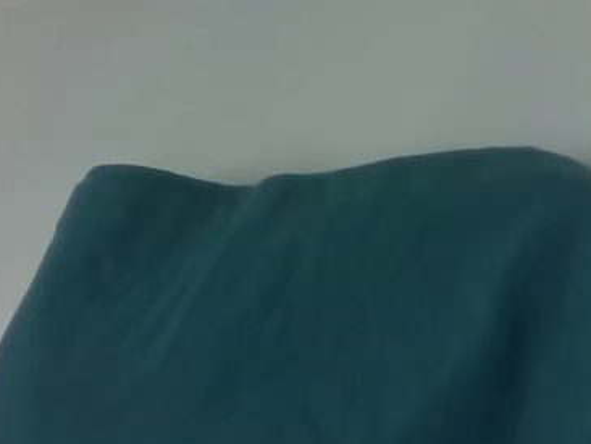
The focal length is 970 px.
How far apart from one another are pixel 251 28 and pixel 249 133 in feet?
0.21

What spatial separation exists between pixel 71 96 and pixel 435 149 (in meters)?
0.24

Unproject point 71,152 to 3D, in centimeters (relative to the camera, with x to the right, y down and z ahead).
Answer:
(-10.6, -3.3, 46.4)

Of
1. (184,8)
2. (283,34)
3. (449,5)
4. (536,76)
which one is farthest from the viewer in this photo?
(184,8)

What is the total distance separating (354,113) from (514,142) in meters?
0.07

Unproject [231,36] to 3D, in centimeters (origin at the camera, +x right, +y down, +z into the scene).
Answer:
(-2.8, -8.3, 43.7)

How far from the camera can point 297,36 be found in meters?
0.41

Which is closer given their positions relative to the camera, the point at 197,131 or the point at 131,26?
the point at 197,131

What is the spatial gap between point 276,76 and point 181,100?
0.05m

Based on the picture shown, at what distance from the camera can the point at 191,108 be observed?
16.69 inches

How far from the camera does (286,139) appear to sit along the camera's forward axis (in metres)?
0.37

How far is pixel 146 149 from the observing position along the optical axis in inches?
16.79

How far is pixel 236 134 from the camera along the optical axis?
394 millimetres

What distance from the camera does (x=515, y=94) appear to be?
1.042ft

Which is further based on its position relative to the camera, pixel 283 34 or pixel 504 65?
pixel 283 34

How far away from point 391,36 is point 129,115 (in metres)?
0.14

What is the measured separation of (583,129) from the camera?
0.963ft

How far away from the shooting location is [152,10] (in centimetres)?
49.4

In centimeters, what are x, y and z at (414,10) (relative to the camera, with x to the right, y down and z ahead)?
(4.5, -8.1, 37.2)

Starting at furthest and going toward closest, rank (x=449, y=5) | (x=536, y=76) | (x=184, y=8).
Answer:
1. (x=184, y=8)
2. (x=449, y=5)
3. (x=536, y=76)

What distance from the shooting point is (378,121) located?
0.35 metres

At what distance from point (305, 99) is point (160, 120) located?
0.08 meters
